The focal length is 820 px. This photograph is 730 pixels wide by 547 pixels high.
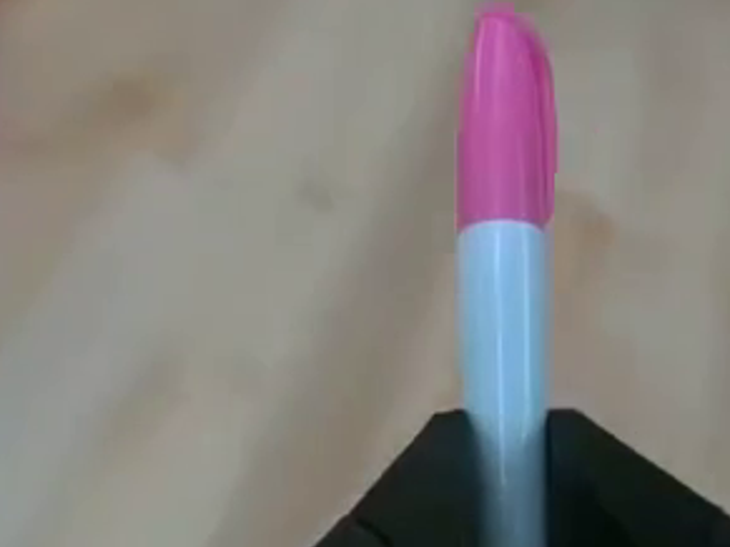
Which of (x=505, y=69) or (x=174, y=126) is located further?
(x=174, y=126)

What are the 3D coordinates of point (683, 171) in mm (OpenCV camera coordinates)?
(118, -38, 293)

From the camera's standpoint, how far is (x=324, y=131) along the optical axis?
1.034ft

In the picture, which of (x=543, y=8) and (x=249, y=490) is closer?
(x=249, y=490)

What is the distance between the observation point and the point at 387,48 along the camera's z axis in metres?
0.346

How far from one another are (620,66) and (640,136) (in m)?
0.044

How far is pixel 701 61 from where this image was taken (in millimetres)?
333

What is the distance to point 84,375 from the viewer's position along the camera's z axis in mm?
251

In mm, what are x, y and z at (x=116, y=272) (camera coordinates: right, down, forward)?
(-81, 0, 276)

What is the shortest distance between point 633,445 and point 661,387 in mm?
22

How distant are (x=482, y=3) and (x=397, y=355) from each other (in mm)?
190

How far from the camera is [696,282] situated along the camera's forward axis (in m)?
0.261

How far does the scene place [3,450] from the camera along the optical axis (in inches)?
9.32

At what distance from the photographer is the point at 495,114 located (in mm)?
117

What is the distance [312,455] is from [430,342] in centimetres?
5.1

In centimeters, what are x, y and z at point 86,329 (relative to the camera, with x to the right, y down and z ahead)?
(-8.6, 1.8, 26.2)

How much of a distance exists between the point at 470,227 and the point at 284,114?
0.219m

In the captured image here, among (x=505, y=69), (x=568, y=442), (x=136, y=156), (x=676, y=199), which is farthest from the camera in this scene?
(x=136, y=156)

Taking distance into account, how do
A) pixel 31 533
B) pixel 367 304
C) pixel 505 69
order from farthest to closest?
pixel 367 304
pixel 31 533
pixel 505 69

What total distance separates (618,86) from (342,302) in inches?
6.00

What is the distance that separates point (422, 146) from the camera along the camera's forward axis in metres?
0.308

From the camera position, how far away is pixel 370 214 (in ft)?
0.943
